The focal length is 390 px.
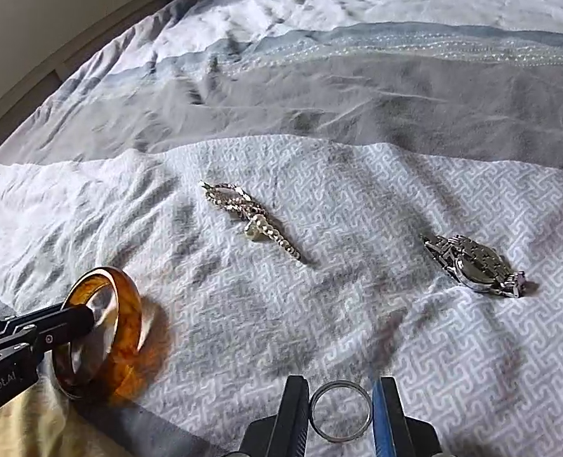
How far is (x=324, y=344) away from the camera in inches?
6.07

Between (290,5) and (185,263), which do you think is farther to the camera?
(290,5)

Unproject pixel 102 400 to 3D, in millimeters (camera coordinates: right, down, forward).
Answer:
(-95, 82, 172)

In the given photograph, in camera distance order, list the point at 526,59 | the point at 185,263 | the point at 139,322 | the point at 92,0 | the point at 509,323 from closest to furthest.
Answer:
the point at 509,323, the point at 139,322, the point at 185,263, the point at 526,59, the point at 92,0

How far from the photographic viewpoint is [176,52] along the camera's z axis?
606mm

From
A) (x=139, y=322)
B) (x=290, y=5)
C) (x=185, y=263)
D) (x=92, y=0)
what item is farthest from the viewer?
(x=92, y=0)

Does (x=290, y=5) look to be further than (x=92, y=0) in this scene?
No

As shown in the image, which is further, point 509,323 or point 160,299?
point 160,299

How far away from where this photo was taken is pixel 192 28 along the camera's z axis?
73.4 centimetres

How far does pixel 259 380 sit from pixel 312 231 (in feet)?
0.265

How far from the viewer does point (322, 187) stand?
214 mm

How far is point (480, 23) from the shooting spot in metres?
0.343

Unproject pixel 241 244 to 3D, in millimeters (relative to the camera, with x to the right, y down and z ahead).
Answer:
(-22, 8, 211)

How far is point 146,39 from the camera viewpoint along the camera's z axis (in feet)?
2.816

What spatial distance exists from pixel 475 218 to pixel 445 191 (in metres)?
0.024

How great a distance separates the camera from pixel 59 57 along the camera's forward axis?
131.8cm

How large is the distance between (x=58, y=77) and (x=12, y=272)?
1.399 metres

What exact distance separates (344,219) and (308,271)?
35 mm

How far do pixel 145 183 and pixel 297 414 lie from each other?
9.78 inches

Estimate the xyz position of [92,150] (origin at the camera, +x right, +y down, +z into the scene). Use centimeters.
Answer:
(-22.6, -9.8, 42.4)

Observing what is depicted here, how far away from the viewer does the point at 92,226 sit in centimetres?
28.8

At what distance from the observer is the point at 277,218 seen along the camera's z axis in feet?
0.710

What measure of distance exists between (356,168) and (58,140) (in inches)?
20.17
